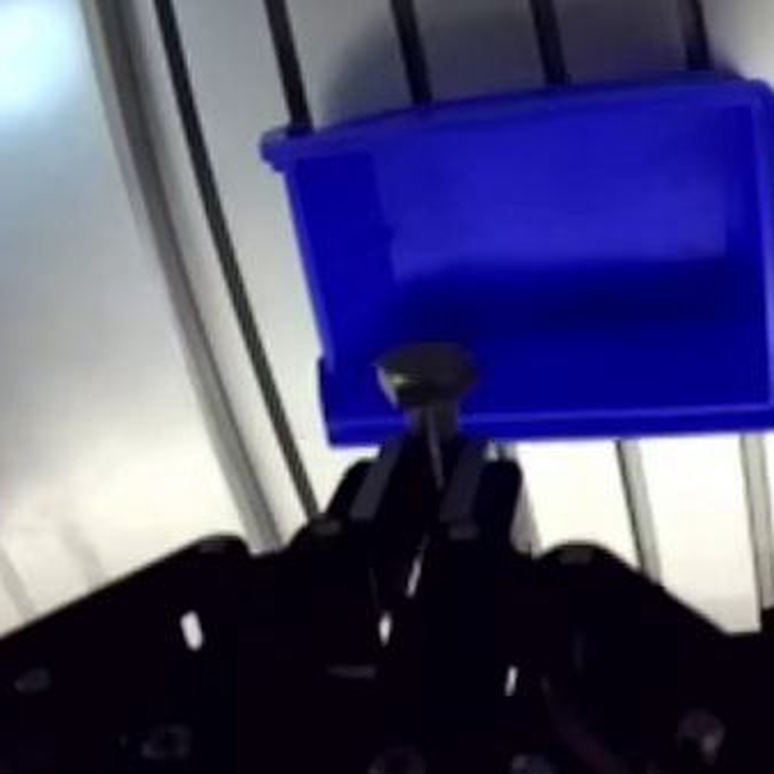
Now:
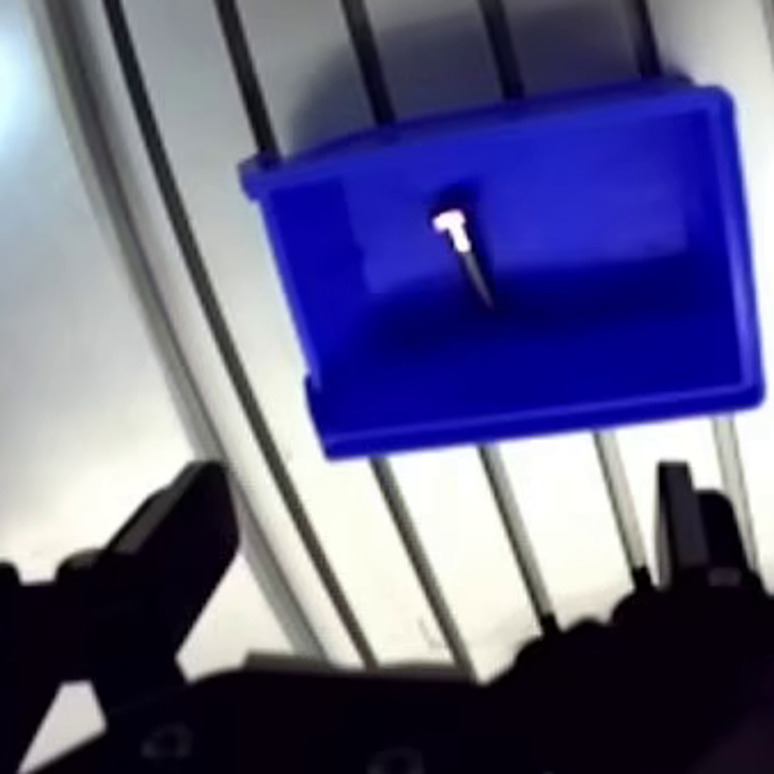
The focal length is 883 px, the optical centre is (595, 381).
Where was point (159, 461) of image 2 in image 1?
[170, 435]
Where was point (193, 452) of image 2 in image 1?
[205, 426]
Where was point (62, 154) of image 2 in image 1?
[95, 114]
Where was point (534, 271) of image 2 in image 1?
[565, 267]
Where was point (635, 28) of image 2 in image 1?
[686, 17]
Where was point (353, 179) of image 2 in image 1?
[383, 155]
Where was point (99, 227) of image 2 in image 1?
[127, 190]
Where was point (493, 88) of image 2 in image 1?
[535, 72]
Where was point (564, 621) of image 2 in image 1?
hidden
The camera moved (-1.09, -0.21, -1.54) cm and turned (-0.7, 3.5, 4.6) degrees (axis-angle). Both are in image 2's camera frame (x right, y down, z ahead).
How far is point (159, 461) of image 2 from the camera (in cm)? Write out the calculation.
In image 1: (170, 435)
Lens distortion: too large to triangulate
Estimated depth ≈ 36.8 cm
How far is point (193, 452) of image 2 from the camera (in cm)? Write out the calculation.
In image 1: (205, 426)
Lens distortion: too large to triangulate
Estimated depth ≈ 36.3 cm
